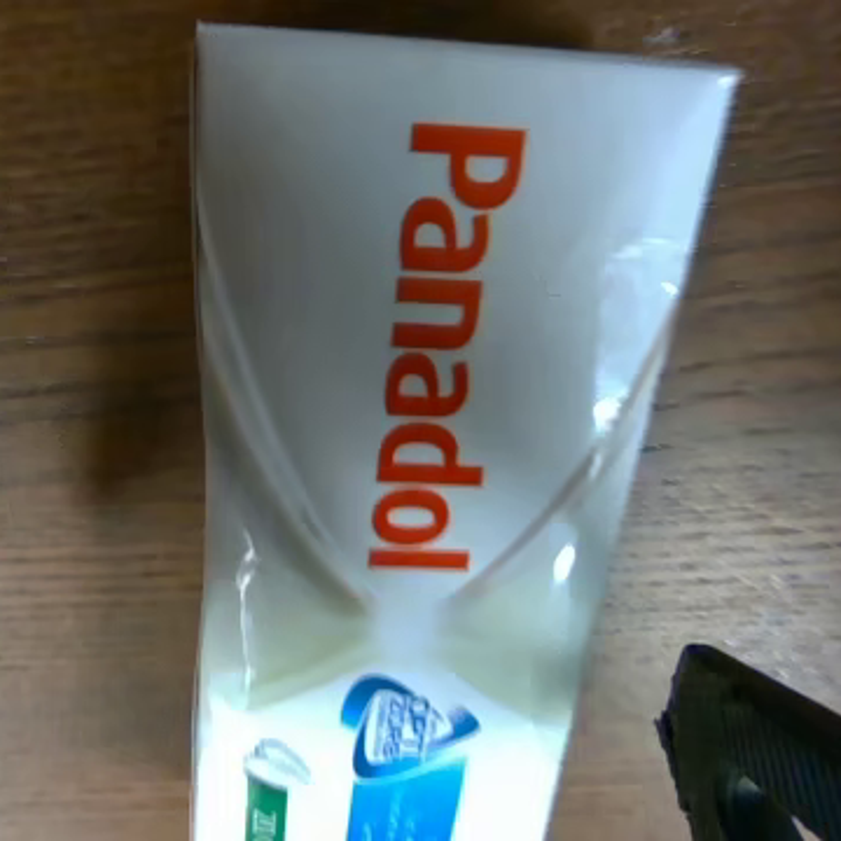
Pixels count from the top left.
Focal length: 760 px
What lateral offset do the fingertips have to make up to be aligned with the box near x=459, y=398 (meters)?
right 0.016

